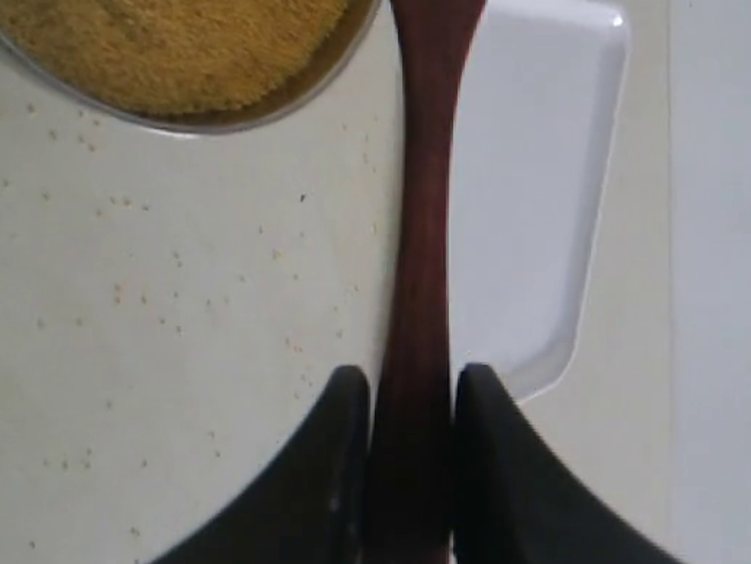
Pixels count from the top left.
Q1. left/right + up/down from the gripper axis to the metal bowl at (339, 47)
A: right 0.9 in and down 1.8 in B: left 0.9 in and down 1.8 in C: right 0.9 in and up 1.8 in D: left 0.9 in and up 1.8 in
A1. D

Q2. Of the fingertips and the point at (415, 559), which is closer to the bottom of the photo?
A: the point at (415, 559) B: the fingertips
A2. A

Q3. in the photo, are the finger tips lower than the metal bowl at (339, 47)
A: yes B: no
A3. A

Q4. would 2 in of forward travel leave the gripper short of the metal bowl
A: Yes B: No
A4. A

